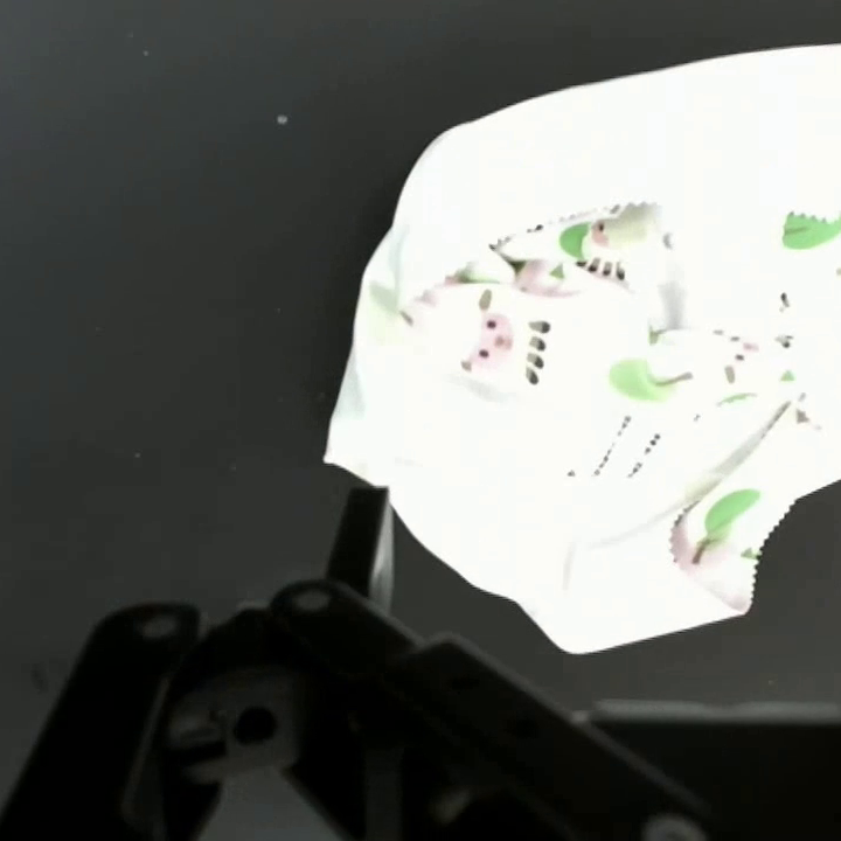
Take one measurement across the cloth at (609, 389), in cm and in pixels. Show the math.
Physical size ≈ 18.0 cm
Edges: (592, 650), (631, 78)
Size in pixels = √((631 − 592)² + (650 − 78)²) = 573 px
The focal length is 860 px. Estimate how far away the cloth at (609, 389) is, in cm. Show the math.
Depth = focal length × physical size / size in pixels = 860 × 18.0 / 573 = 27.0 cm
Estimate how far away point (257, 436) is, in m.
0.270
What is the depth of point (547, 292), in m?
0.250
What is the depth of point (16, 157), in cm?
23.0
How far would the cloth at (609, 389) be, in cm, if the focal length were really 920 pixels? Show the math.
Depth = focal length × physical size / size in pixels = 920 × 18.0 / 573 = 28.9 cm
